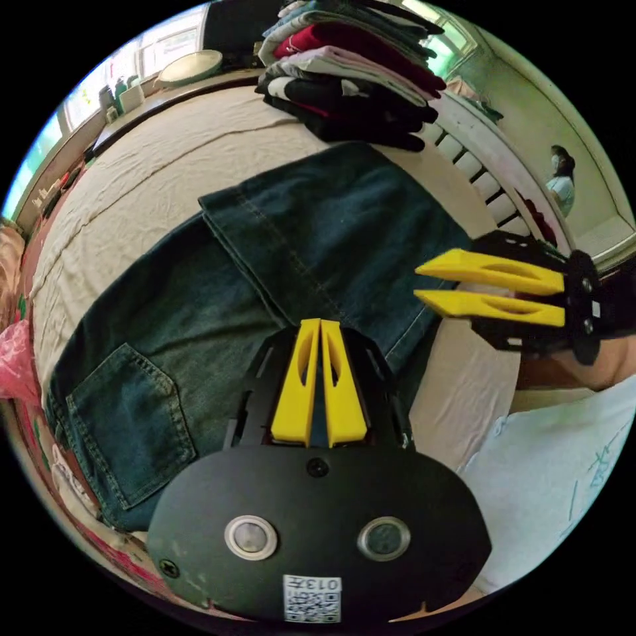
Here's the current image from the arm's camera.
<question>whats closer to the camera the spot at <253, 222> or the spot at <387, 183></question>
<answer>the spot at <253, 222></answer>
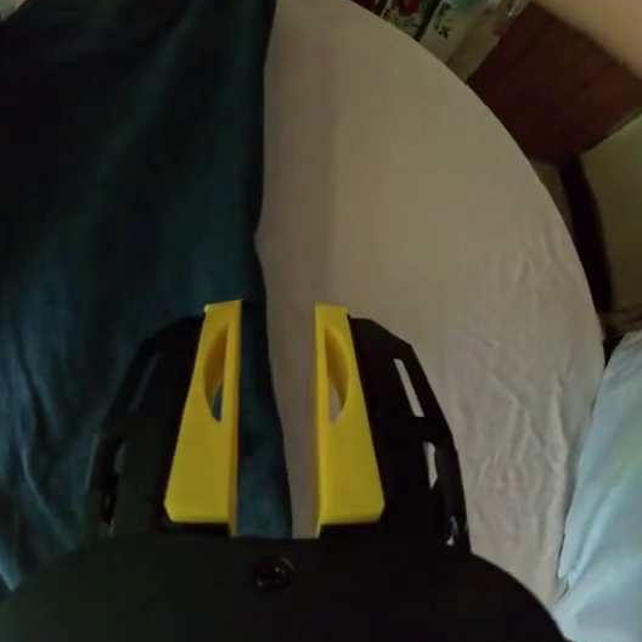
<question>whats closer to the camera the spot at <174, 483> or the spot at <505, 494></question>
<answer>the spot at <174, 483></answer>
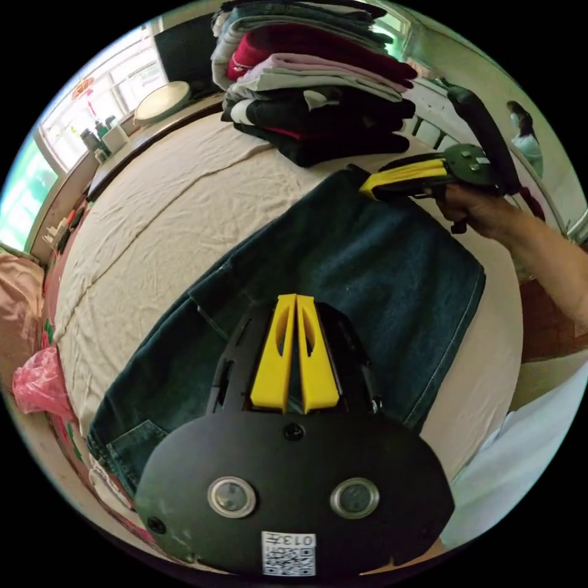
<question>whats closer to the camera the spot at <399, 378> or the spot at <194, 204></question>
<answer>the spot at <399, 378></answer>
